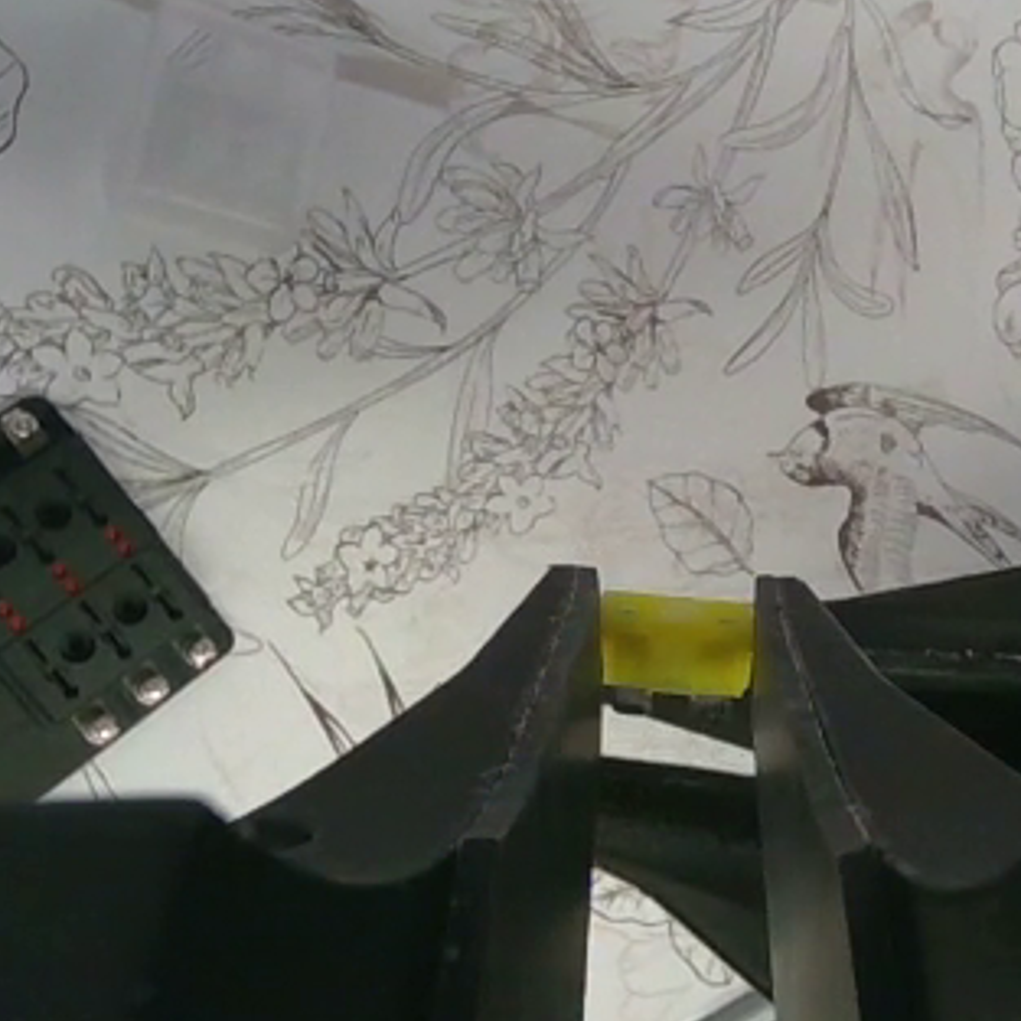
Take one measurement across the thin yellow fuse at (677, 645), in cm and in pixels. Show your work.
Actual span ≈ 1.1 cm
Endpoints: (674, 693), (680, 599)
Apparent span = √((680 − 674)² + (693 − 599)²) = 94 px
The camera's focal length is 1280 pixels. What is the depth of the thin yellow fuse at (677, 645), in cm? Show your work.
Distance from the camera = focal length × actual span / apparent span = 1280 × 1.1 / 94 = 15.0 cm
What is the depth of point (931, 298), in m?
0.498
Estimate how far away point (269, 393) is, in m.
0.365
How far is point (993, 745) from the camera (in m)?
0.188
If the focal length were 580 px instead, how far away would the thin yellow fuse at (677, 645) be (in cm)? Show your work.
Distance from the camera = focal length × actual span / apparent span = 580 × 1.1 / 94 = 6.8 cm
